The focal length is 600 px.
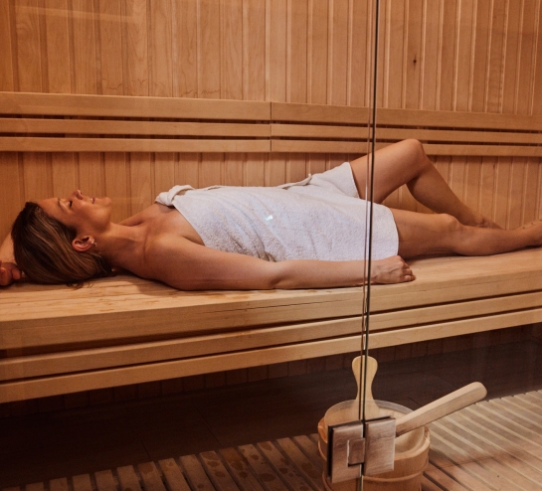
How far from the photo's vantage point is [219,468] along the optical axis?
1125mm

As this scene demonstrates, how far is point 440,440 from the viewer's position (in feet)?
3.93

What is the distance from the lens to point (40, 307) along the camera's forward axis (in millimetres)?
1027

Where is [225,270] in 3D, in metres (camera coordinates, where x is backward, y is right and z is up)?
(-1.18, -0.09, -0.05)

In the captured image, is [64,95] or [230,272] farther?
[230,272]

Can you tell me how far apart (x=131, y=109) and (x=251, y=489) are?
73cm

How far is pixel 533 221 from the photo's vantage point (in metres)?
1.26

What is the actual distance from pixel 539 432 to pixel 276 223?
0.73m

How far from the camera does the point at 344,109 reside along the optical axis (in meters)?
1.14

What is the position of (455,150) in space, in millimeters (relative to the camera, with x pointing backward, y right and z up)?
(-1182, 363, 186)

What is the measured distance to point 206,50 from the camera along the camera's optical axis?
1111mm

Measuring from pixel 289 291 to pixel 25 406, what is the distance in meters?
0.51

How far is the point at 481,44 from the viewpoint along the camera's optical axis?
45.1 inches

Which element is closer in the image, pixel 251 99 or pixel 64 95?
pixel 64 95

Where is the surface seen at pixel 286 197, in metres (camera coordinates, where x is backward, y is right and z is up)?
(-1.19, 0.03, 0.10)

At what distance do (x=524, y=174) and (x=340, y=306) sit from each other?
1.58ft

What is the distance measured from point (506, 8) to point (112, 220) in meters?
0.85

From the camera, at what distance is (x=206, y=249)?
3.94ft

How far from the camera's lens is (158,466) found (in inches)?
43.0

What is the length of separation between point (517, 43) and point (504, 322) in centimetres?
56

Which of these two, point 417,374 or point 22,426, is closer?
point 22,426
